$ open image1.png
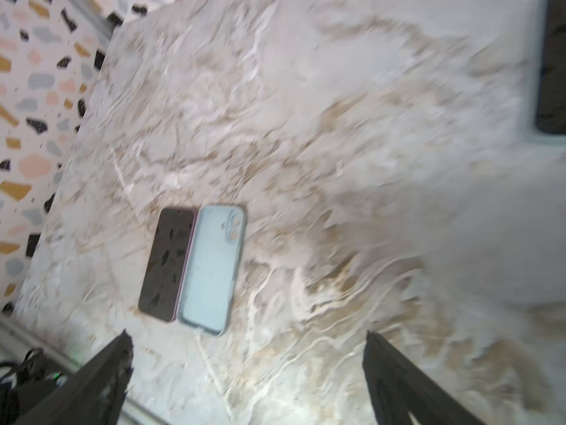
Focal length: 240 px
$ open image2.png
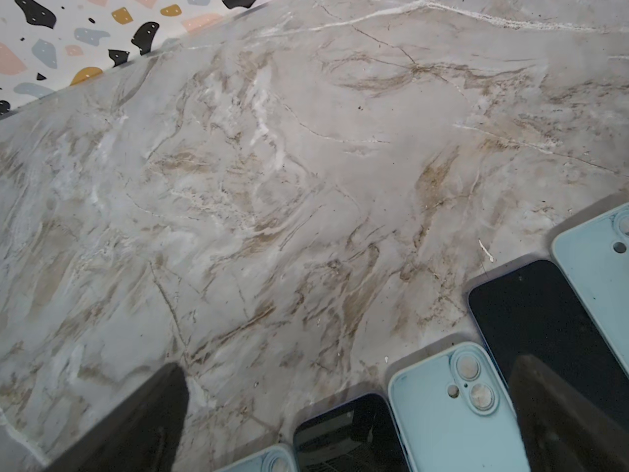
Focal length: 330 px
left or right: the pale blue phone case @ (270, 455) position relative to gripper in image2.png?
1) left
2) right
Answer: 1) left
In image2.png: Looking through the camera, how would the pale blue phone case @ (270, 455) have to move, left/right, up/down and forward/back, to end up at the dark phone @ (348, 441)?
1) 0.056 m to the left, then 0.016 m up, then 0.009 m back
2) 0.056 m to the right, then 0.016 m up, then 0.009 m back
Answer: 2) 0.056 m to the right, then 0.016 m up, then 0.009 m back
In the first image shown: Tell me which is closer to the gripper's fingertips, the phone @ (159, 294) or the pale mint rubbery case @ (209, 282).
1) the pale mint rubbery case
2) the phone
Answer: 1) the pale mint rubbery case
